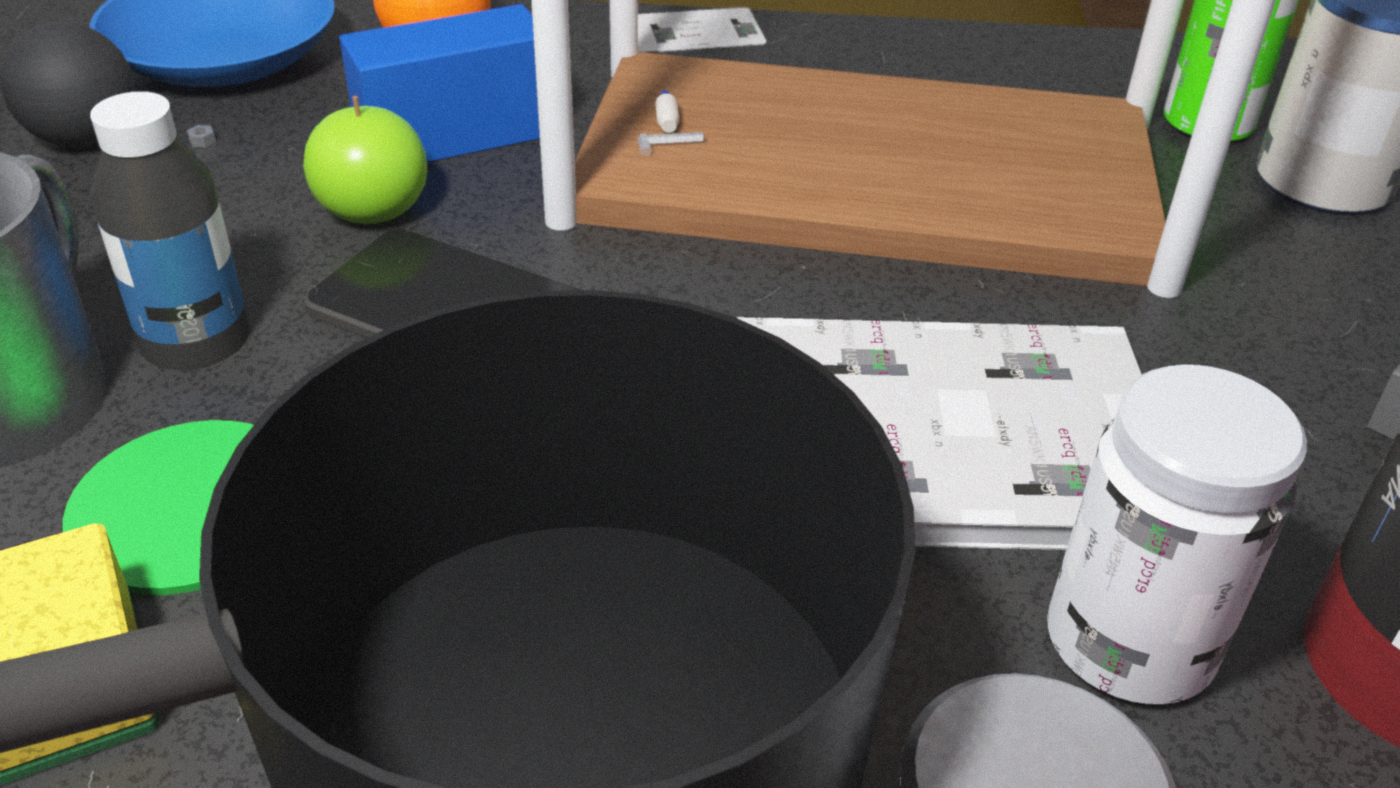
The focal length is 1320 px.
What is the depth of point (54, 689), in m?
0.316
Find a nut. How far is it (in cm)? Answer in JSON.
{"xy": [201, 136], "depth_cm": 73.5}
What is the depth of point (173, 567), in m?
0.498
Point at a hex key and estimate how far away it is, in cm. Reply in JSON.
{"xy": [667, 140], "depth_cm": 71.8}
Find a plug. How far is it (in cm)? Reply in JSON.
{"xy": [667, 112], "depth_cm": 72.5}
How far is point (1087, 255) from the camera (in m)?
0.654
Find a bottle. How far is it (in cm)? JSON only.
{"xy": [165, 236], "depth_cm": 54.8}
